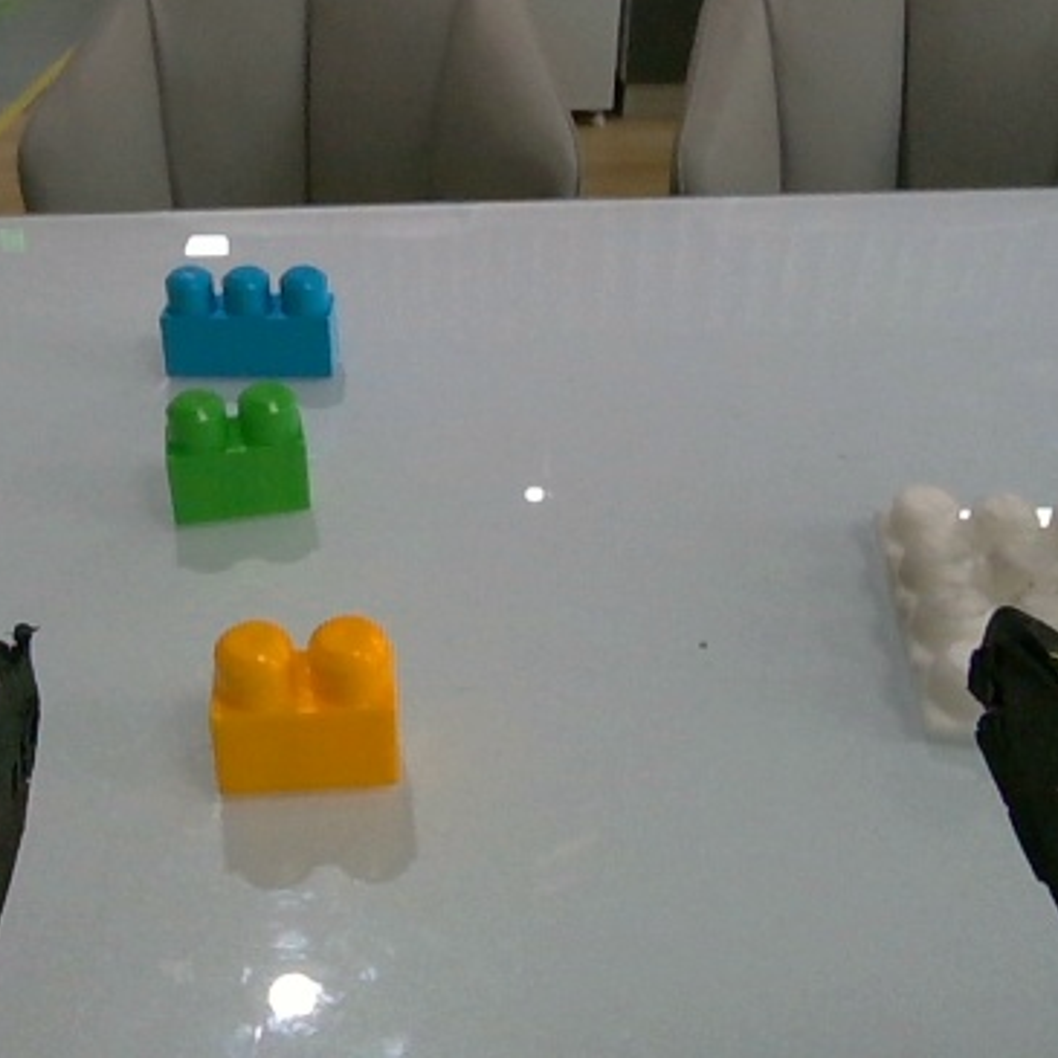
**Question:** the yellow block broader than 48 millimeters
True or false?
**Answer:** true

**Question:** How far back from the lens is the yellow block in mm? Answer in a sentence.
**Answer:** Measured from the camera, the yellow block is 385 millimeters away.

